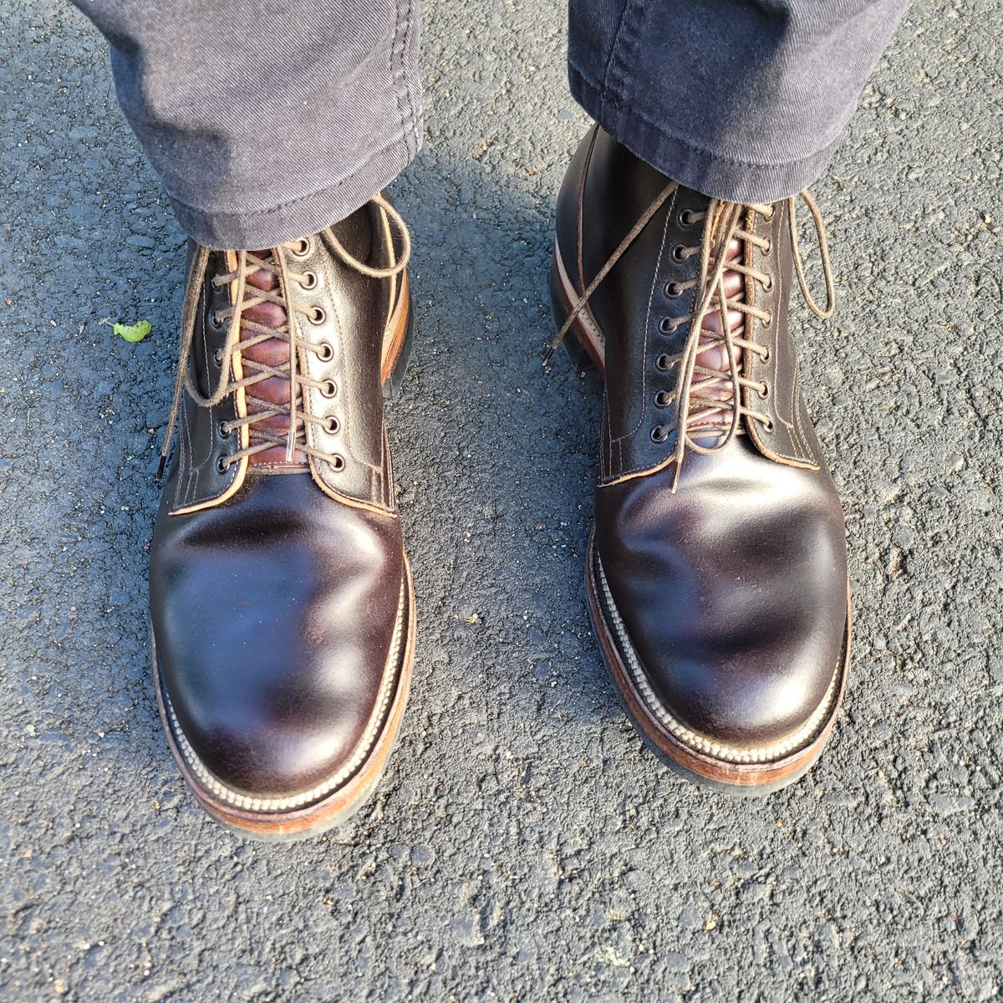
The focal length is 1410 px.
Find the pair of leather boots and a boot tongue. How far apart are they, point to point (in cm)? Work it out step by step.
Pair of leather boots: at (657, 533), depth ≈ 56.3 cm
Boot tongue: at (267, 357), depth ≈ 55.6 cm
Difference in the image plane ≈ 17.0 cm
Depth difference = 56.3 - 55.6 = 0.7 cm
Distance = sqrt(difference in the image plane^2 + depth difference^2) = sqrt(17.0^2 + 0.7^2) = 17.0 cm
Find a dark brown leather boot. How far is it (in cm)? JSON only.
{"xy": [703, 470], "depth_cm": 56.4}
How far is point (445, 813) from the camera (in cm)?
56.8
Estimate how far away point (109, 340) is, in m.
0.670
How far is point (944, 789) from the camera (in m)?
0.578
